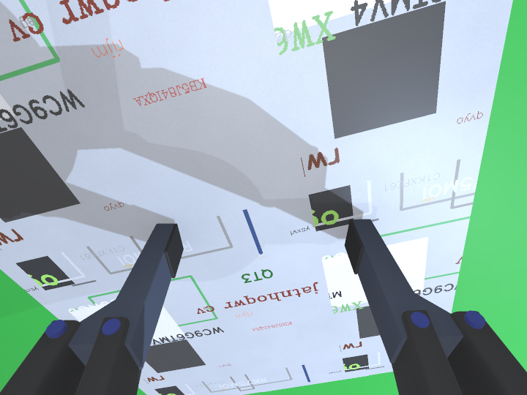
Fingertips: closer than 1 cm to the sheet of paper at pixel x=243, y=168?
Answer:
no
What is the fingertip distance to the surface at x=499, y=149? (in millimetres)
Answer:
95 mm from the fingertips.
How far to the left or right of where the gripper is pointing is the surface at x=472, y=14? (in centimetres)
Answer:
That's 5.9 cm to the right.
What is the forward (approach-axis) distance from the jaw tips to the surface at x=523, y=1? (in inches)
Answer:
Looks like 0.2 in.
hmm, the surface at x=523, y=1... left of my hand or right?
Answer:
right
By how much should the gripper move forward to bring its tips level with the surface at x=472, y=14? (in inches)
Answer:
Estimated 0.2 in.
